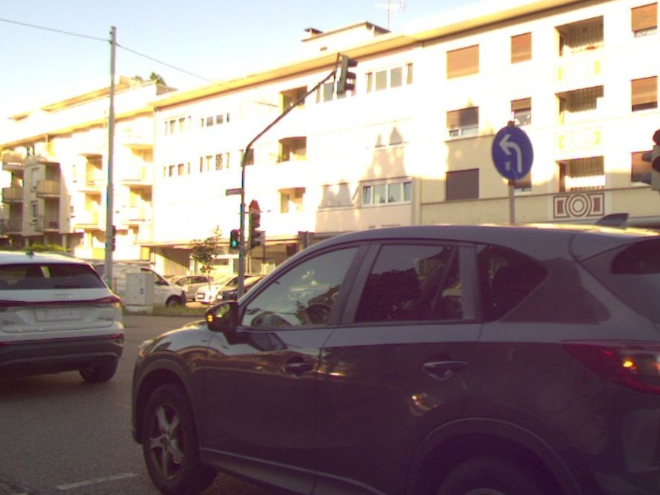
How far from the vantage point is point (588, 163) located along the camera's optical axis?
28987 millimetres

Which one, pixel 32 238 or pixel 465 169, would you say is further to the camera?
pixel 32 238

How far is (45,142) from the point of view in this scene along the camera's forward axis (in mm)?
63691

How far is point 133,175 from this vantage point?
51949mm

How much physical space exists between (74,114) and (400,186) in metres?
38.3

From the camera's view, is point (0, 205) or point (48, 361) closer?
point (48, 361)

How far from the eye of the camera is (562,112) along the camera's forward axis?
31299mm

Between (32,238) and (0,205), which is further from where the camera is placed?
(0,205)

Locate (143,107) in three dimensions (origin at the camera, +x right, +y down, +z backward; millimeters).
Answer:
(-12400, -9247, -53044)

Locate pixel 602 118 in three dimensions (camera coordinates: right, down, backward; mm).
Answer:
(10937, -5041, -29063)

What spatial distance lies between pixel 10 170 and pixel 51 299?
2440 inches

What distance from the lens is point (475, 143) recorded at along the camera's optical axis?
3328 cm

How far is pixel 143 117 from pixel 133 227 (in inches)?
291

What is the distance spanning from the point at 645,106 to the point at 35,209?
2009 inches

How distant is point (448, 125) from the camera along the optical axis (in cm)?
3428

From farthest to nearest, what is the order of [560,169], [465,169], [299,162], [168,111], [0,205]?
[0,205], [168,111], [299,162], [465,169], [560,169]

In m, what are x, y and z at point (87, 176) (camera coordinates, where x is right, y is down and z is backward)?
(-17.79, -5.16, -58.87)

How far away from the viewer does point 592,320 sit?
264 cm

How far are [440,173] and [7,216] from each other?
152 ft

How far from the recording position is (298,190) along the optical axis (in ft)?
135

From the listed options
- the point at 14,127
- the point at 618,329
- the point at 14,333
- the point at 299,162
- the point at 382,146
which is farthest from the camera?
the point at 14,127

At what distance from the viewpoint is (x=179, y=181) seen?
166ft

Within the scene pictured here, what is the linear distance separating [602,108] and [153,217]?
3192 centimetres
